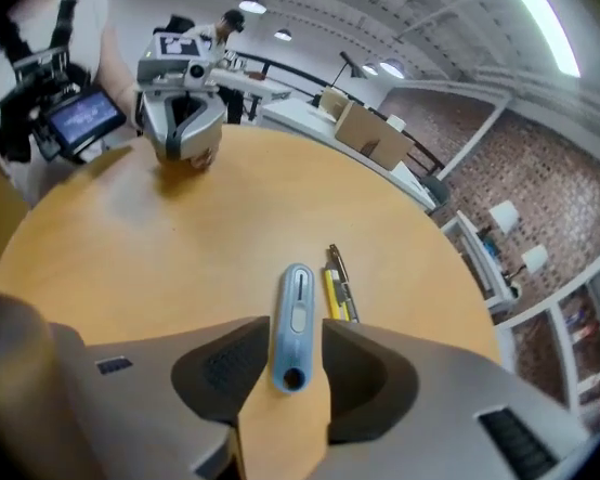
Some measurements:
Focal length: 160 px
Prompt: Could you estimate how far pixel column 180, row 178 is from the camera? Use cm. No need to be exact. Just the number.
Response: 19

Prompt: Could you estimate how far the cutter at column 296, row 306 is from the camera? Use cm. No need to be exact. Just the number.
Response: 15

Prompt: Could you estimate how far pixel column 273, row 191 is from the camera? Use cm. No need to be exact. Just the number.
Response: 25

